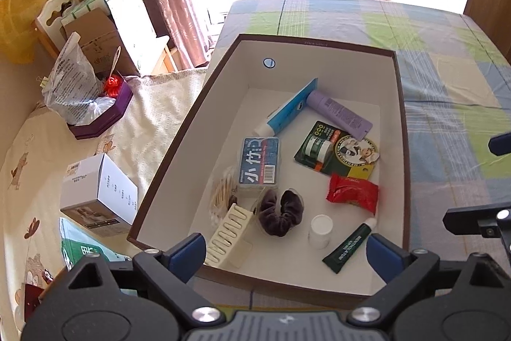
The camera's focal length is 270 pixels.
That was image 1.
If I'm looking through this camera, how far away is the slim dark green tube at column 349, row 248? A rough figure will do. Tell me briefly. Roughly 312 mm.
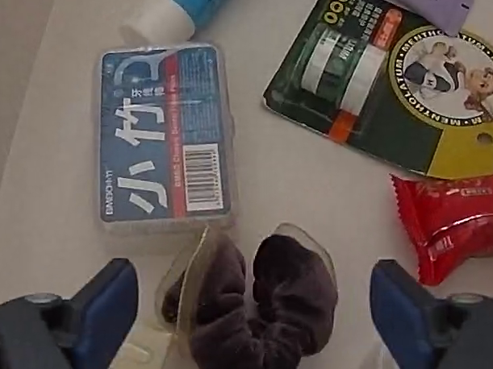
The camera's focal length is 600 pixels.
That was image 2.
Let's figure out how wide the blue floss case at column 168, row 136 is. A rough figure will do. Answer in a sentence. It measures about 52 mm.
